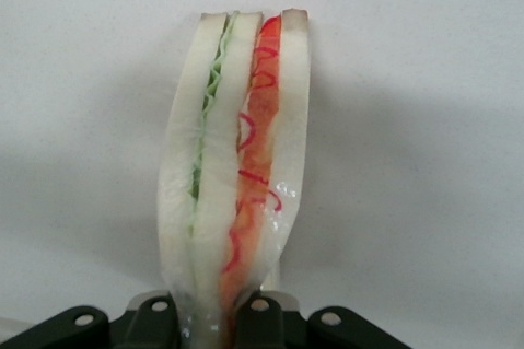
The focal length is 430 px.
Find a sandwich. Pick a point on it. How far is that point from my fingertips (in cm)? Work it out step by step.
Where the fingertips would meet: at (223, 272), depth ≈ 16.3 cm
Sandwich: at (236, 163), depth ≈ 13.6 cm
Ahead = object depth - fingertip depth = 13.6 - 16.3 = -2.7 cm
Right of the fingertips ≈ 0.6 cm
Down from the fingertips ≈ -4.4 cm
Straight-line distance = sqrt(ahead^2 + right^2 + down^2) = sqrt((-2.7)^2 + 0.6^2 + (-4.4)^2) = 5.2 cm
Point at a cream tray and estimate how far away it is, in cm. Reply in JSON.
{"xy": [33, 86], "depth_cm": 20.3}
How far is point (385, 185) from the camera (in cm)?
21.4
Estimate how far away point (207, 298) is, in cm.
11.8
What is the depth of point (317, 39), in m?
0.195
